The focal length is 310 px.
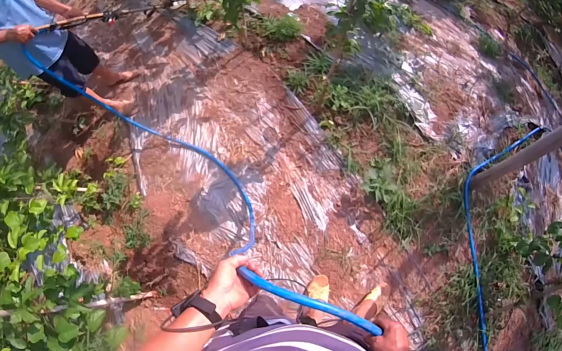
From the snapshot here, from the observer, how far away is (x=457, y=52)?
6.074ft

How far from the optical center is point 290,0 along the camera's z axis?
1901 millimetres

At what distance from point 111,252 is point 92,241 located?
138mm

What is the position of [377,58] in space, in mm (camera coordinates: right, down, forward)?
(603, -694, 1677)

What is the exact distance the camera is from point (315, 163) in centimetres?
151.6

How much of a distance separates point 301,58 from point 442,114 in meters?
0.900

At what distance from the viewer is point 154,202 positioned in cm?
145.1

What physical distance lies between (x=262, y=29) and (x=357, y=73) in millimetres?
653

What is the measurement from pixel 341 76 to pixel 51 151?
182.4cm

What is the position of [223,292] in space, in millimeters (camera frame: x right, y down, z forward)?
(-97, 209, 511)

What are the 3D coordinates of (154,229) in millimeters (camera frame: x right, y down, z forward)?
(-625, 269, 1411)

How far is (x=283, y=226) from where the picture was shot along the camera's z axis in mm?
1399

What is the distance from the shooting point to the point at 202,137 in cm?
157.0

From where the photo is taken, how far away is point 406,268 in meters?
1.320

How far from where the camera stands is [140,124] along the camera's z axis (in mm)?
1562

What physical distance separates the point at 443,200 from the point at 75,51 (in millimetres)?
1999

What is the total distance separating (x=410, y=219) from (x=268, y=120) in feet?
2.889

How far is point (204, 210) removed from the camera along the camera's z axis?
1.425 meters

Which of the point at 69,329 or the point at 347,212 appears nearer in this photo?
the point at 69,329
